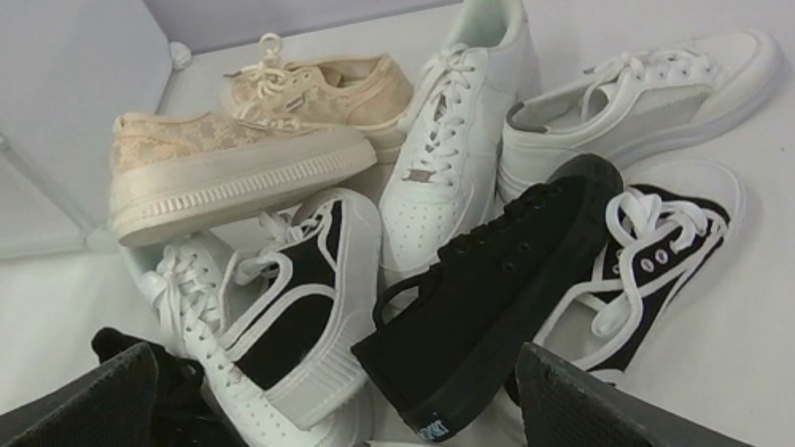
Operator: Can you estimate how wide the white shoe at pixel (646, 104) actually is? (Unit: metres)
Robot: 0.082 m
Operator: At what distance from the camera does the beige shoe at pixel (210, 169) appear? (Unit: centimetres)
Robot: 43.6 cm
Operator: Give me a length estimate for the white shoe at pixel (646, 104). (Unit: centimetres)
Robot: 22.7 cm
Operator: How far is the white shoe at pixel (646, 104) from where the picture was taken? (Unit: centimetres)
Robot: 45.8 cm
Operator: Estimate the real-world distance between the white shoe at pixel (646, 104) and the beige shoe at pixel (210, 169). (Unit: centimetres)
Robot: 32.4 cm
